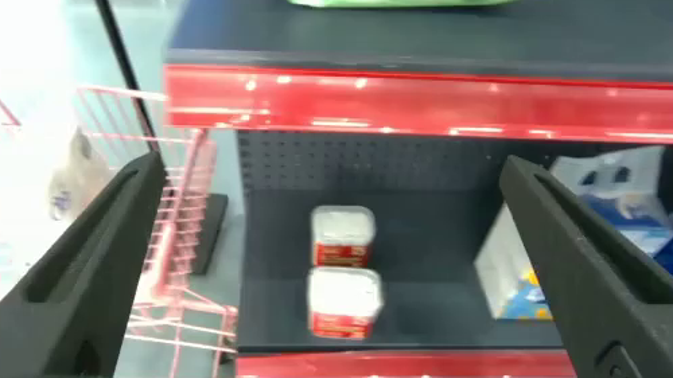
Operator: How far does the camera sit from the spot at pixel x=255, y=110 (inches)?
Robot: 10.6
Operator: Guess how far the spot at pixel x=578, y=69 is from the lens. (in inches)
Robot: 11.1
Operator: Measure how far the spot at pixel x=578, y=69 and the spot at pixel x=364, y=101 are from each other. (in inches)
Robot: 5.3
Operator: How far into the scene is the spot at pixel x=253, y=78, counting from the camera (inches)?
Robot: 10.4
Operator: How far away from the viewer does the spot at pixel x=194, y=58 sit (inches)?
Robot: 10.2
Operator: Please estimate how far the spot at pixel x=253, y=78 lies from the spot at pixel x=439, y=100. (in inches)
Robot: 4.5
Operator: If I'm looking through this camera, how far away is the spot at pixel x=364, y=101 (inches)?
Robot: 10.8
